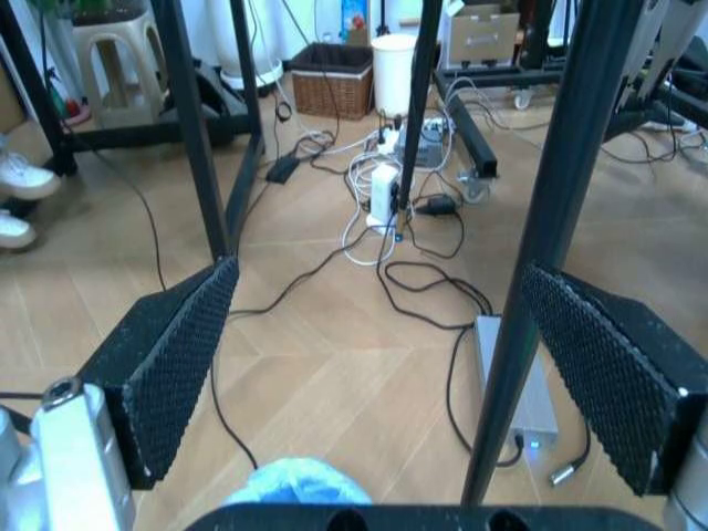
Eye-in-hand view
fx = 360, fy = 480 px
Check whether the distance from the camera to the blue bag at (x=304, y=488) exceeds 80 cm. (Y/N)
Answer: N
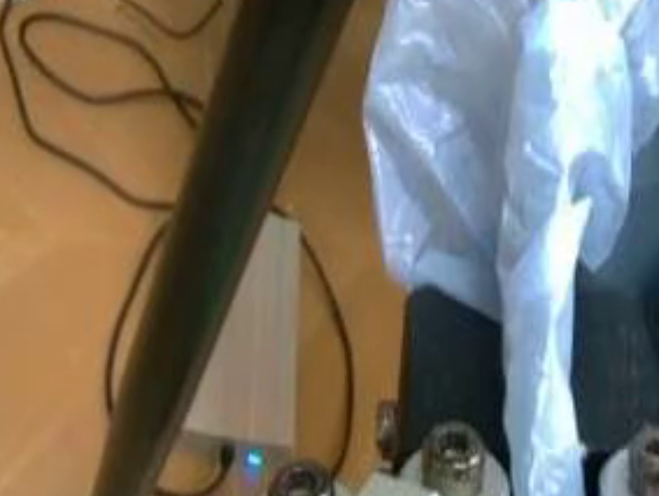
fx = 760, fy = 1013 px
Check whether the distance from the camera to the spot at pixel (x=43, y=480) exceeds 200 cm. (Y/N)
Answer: N
